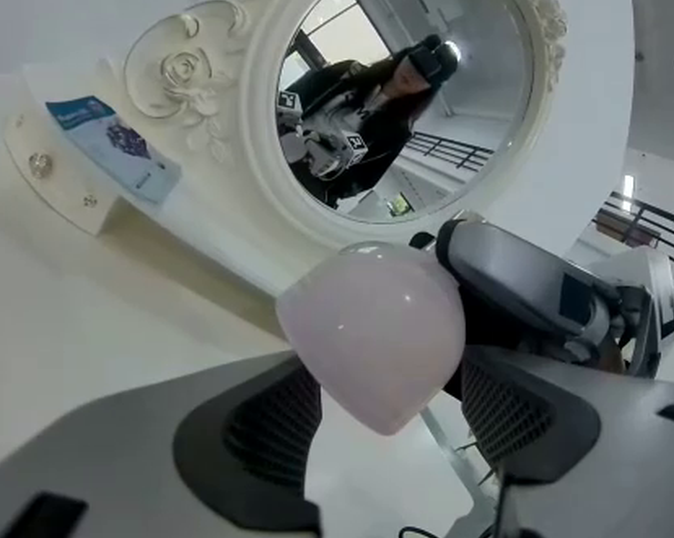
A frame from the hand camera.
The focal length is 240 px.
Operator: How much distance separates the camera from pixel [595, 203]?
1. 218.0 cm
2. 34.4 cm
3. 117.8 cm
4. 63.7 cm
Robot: 4.
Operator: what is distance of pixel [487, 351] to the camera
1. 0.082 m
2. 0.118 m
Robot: 1.
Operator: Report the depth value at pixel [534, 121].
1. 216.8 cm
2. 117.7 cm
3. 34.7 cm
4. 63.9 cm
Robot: 3.
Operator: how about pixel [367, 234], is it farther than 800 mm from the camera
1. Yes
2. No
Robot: 2.
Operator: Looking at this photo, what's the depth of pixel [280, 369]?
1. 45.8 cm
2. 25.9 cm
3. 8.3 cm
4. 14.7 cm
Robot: 3.
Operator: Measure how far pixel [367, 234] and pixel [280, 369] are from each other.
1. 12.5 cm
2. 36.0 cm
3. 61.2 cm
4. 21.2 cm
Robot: 2.
